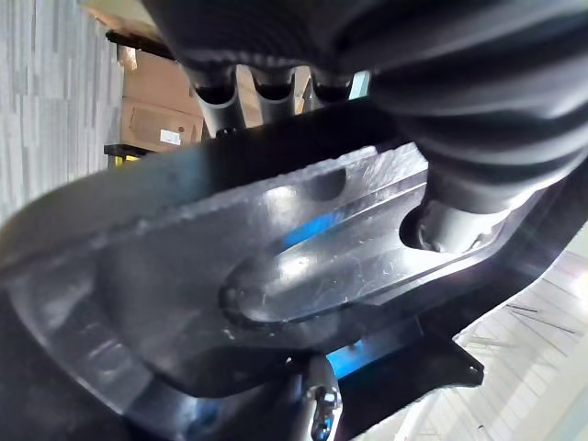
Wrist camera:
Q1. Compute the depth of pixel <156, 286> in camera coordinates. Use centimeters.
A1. 12.1 cm

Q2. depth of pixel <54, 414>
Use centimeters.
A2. 8.9 cm

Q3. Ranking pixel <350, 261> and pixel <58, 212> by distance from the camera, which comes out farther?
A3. pixel <350, 261>

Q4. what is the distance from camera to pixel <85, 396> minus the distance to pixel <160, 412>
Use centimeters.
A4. -4.3 cm

